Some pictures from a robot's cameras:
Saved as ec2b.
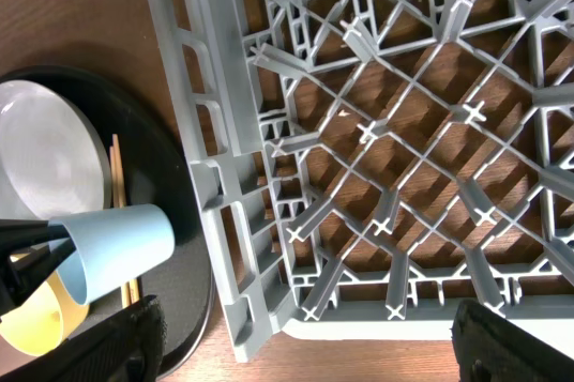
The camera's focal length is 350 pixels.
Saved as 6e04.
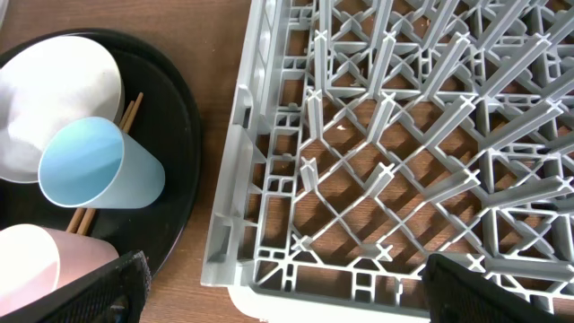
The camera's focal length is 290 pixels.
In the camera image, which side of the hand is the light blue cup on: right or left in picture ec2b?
Left.
